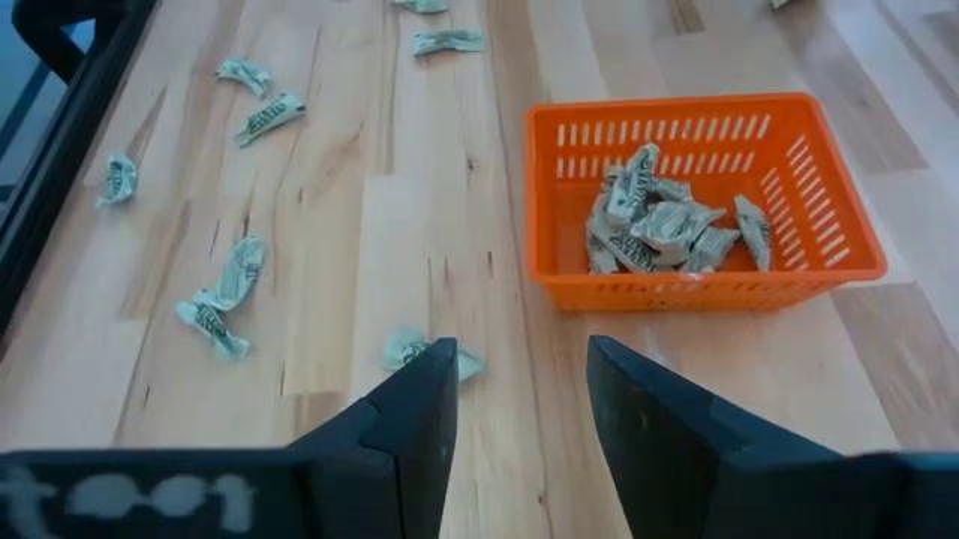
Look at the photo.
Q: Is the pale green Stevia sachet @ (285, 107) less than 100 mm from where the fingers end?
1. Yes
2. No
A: 2
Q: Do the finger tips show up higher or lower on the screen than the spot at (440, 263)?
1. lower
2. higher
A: 1
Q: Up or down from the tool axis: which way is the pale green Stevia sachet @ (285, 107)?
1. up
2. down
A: 1
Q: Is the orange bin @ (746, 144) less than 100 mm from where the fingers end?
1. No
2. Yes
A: 1
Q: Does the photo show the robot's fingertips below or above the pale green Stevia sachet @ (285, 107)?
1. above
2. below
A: 2
